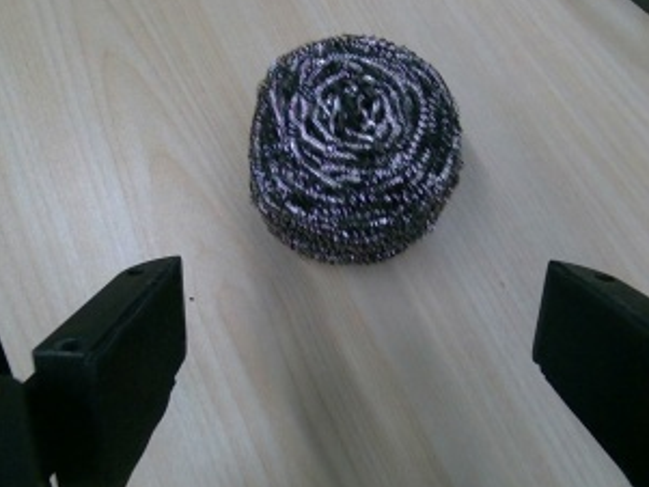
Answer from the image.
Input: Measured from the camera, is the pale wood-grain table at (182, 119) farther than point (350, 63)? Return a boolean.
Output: true
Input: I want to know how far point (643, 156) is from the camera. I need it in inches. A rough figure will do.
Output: 6 in.
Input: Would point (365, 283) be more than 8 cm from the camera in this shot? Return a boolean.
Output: true
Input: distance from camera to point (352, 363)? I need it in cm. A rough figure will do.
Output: 14 cm.
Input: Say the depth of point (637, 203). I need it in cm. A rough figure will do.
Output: Its depth is about 15 cm.
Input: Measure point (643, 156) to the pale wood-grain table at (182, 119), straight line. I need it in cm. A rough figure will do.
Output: Straight line: 15 cm.
